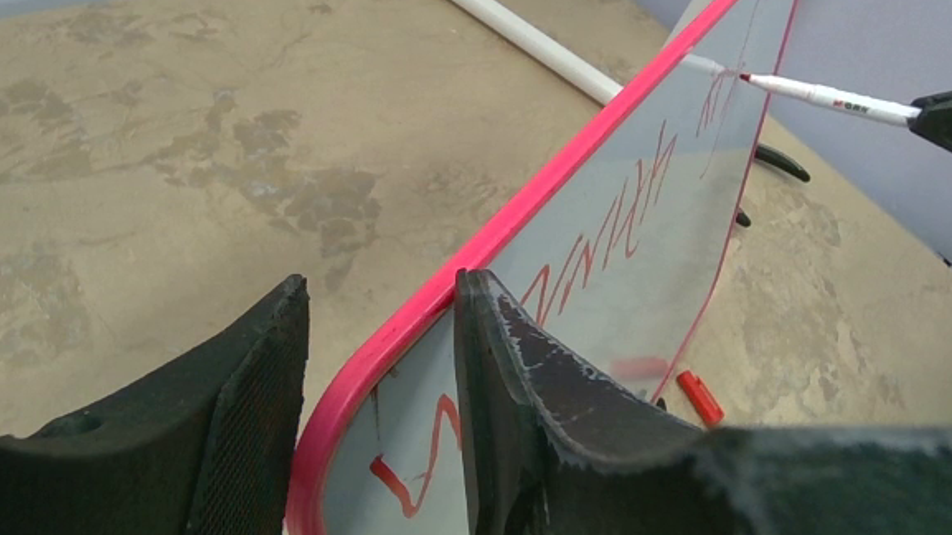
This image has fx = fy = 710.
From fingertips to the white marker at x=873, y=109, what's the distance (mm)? About 281 mm.
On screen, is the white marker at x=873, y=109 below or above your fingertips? Above.
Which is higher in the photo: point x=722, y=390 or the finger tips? The finger tips.
